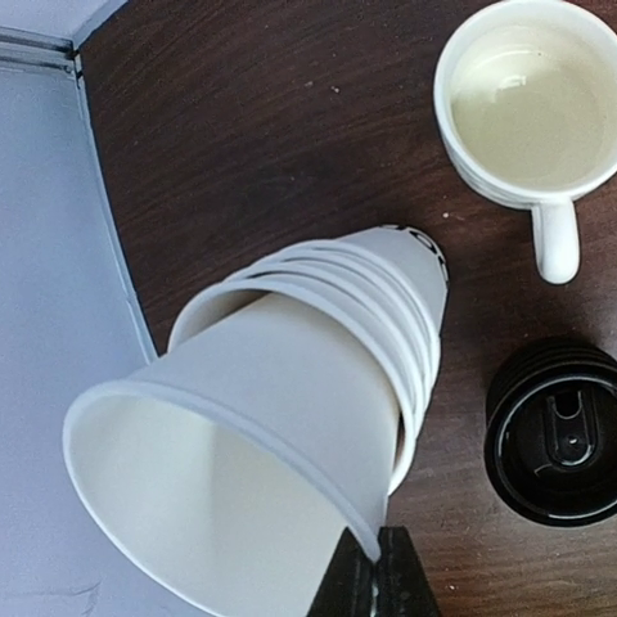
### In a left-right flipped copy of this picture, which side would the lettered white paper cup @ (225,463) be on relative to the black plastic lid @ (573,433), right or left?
Right.

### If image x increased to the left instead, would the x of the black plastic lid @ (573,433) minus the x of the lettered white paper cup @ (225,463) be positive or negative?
Negative.

